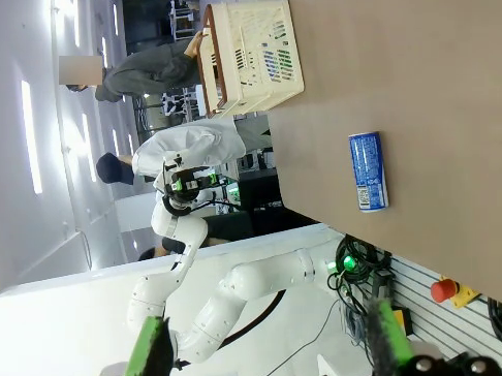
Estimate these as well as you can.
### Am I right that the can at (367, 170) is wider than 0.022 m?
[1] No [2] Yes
[2] Yes

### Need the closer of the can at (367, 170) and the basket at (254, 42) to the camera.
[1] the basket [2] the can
[2] the can

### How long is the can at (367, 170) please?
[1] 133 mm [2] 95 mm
[1] 133 mm

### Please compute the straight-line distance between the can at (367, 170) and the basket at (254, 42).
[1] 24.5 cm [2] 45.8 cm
[2] 45.8 cm

